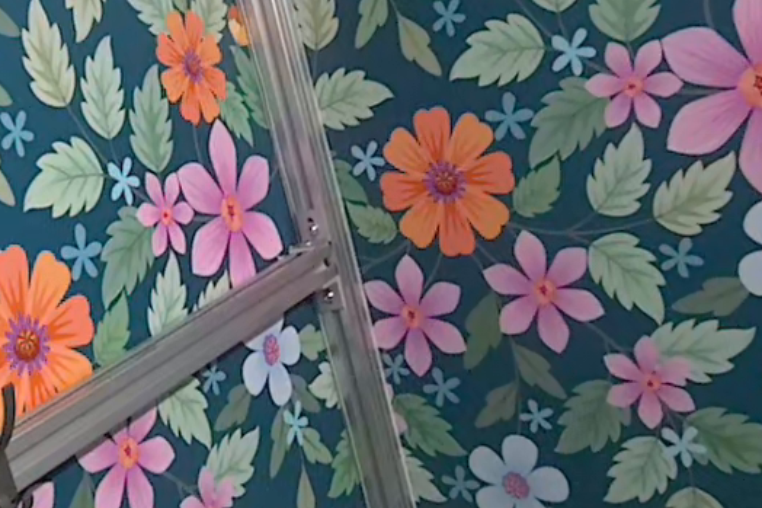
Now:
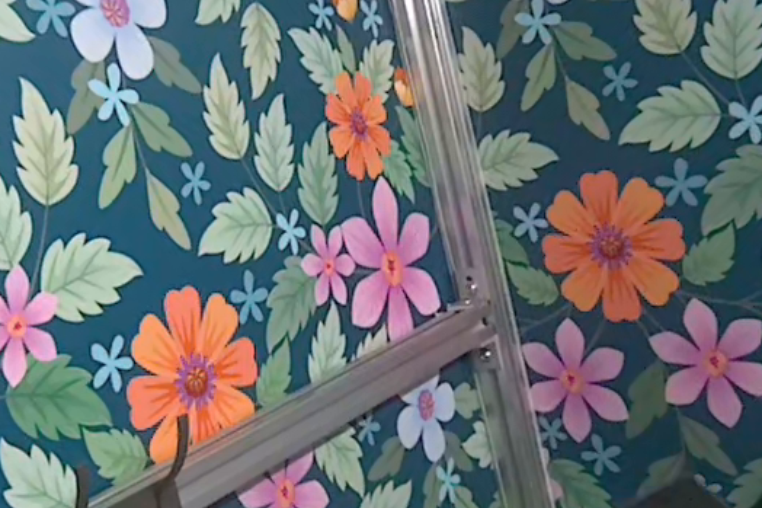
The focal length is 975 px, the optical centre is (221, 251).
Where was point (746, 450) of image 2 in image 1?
[574, 374]
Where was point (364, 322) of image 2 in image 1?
[205, 270]
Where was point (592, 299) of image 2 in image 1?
[429, 235]
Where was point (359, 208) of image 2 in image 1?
[196, 154]
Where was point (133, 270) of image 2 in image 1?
out of view
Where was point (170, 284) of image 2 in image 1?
out of view
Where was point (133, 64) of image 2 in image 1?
out of view
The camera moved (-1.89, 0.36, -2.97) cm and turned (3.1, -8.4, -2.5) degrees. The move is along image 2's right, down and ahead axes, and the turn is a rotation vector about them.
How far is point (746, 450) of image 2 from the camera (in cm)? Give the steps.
Same point in image 1: (574, 374)
Lens distortion: small, but non-square pixels can throw off triangulation
Depth ≈ 78.3 cm
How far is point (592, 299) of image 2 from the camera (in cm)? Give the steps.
Same point in image 1: (429, 235)
Lens distortion: small
Corrected for the turn = (429, 235) rotated by (-3.1, 8.4, 2.5) degrees = (584, 301)
Shift in x = 584 − 592 = -8 px, too small to triangulate
Depth ≈ 84.6 cm
